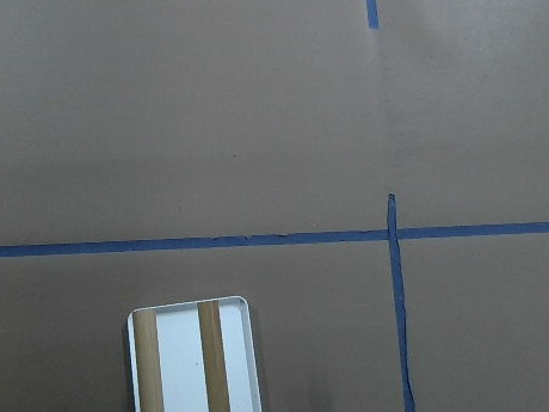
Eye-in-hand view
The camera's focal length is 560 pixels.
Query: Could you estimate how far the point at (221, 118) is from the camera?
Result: Roughly 53.0 centimetres
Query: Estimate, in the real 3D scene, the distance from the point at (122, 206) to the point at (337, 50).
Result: Roughly 25.7 centimetres
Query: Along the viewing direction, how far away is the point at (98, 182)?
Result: Roughly 51.2 centimetres
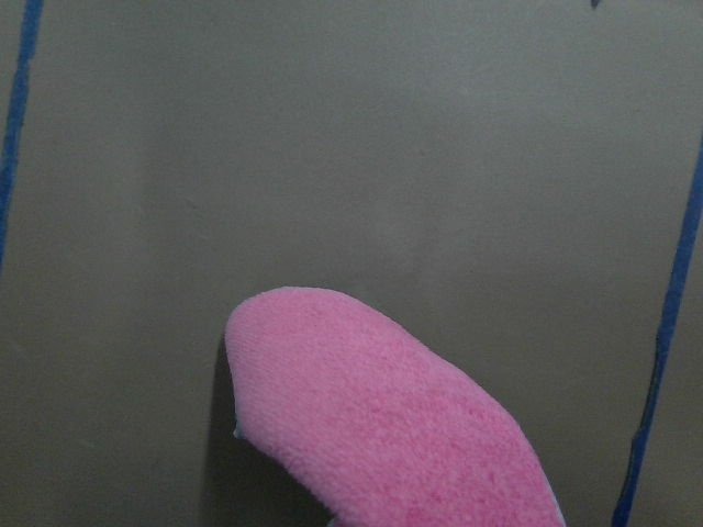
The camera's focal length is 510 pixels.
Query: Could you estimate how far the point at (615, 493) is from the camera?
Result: Roughly 28.8 centimetres
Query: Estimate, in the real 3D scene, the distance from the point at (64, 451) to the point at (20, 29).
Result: Roughly 21.7 centimetres
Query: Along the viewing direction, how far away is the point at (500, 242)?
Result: Roughly 26.9 centimetres
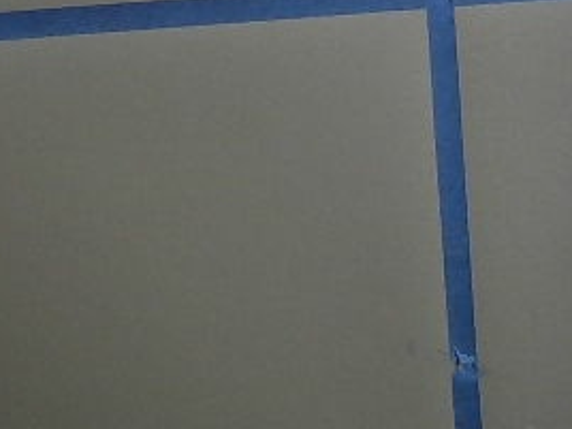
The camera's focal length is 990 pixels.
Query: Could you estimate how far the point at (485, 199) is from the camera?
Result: Roughly 35.4 centimetres
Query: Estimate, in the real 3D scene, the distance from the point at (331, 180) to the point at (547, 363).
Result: Roughly 10.4 centimetres
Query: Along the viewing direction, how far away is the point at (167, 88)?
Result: Roughly 35.4 centimetres
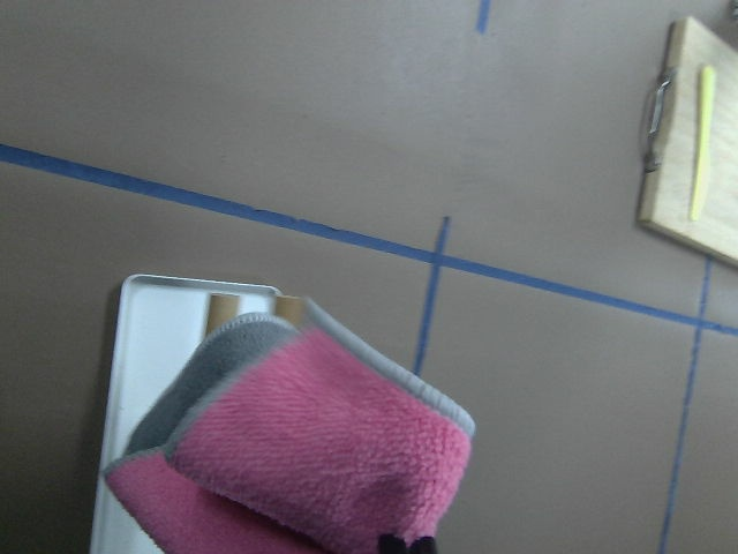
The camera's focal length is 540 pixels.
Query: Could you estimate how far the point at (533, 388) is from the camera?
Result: Roughly 52.8 centimetres
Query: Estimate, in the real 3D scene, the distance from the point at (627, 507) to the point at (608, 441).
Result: Roughly 8.9 centimetres
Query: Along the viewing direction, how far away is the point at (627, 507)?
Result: Roughly 60.3 centimetres
